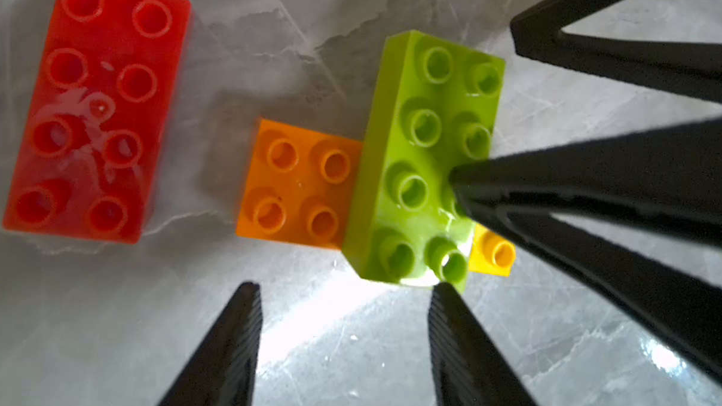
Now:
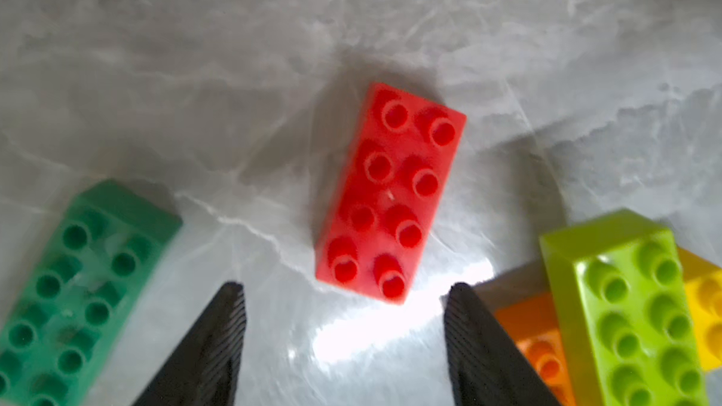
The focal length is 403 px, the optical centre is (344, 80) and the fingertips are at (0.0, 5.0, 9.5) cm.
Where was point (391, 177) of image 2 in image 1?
[85, 78]
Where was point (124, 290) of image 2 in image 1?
out of view
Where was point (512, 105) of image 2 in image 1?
[272, 2]
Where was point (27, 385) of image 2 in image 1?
out of view
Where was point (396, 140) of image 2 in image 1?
[87, 31]
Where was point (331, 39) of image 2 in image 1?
out of view
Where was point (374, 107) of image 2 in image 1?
out of view
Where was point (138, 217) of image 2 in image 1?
out of view
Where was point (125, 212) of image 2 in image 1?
out of view
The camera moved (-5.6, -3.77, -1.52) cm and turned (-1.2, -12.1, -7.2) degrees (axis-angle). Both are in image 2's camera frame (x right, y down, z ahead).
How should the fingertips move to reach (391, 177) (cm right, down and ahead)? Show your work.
In image 1: (85, 78)
Lens distortion: small
With the camera's turn undone = (85, 78) rotated by (1.2, 12.1, 7.2) degrees = (194, 46)
Disparity in x = 194 - 391 = -197 px
Pixels from centre = 194 - 344 = -150 px
Depth = (focal length * move right - pixels from centre * move ahead) / disparity = (403 * (-5.6) - (-150) * (-1.52)) / (-197) = (-2256.8 - 228) / (-197) = -2484.8 / (-197) = 12.6 cm
Right of the camera: about 1.5 cm
Down from the camera: about 2.8 cm
Offset = (right, down, depth) - fingertips = (1.5, 2.8, 12.6) - (0.0, 5.0, 9.5) = (1.5, -2.2, 3.1) cm
Between the fingers? no
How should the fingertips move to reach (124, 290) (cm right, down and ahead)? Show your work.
In image 1: out of view, so can't triangulate
Depth by eye: about 12.6 cm
Right of the camera: about -6.9 cm
Down from the camera: about 6.1 cm
Offset = (right, down, depth) - fingertips = (-6.9, 6.1, 12.6) - (0.0, 5.0, 9.5) = (-6.9, 1.1, 3.1) cm
Between the fingers? no
